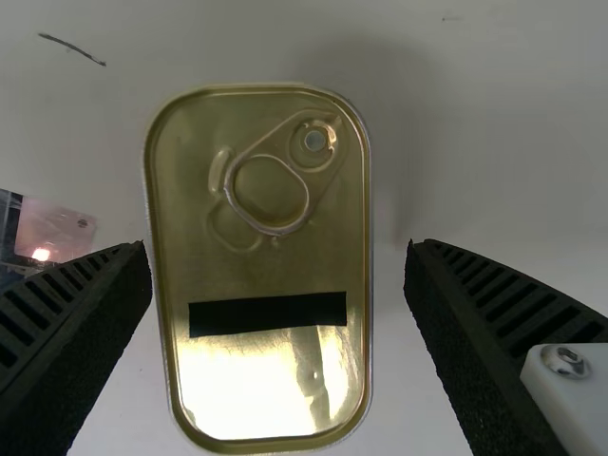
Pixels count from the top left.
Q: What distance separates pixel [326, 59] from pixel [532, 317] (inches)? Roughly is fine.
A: 4
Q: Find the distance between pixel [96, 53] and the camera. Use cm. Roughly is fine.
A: 13
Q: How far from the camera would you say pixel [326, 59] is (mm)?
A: 135
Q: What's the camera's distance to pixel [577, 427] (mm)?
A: 53
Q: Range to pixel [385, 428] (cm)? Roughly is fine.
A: 17
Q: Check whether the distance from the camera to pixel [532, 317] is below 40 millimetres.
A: No
